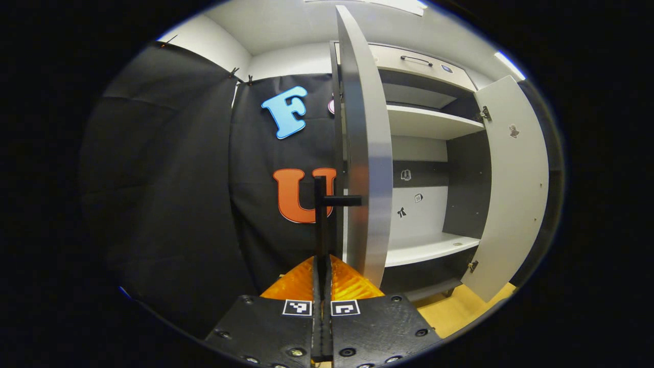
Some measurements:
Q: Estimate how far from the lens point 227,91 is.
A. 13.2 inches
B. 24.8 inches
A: B
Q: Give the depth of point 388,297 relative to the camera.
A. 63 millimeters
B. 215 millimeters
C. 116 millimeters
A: A
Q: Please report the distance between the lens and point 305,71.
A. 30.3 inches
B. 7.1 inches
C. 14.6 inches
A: A
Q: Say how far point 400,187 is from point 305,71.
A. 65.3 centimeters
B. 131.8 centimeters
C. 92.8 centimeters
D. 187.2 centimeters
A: C
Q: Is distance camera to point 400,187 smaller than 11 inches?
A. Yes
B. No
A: B
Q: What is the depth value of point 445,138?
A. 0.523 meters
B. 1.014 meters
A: A
